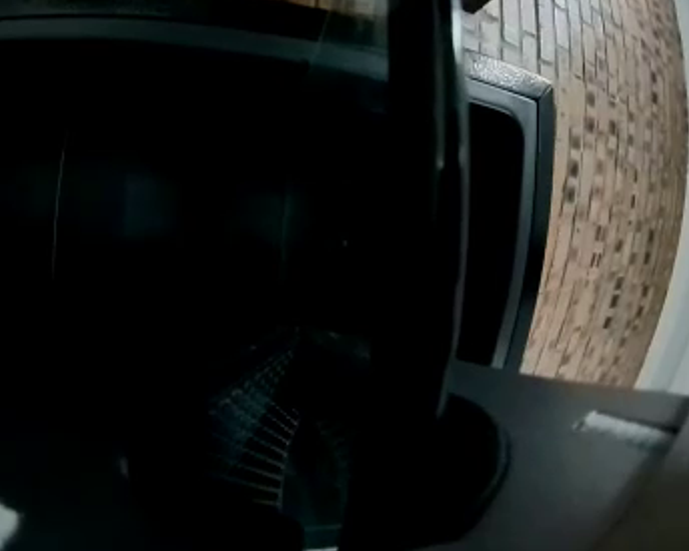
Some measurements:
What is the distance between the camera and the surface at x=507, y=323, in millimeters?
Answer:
201
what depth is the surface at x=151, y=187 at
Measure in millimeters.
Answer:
306
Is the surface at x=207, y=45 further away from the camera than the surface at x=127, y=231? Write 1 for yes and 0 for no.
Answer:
0
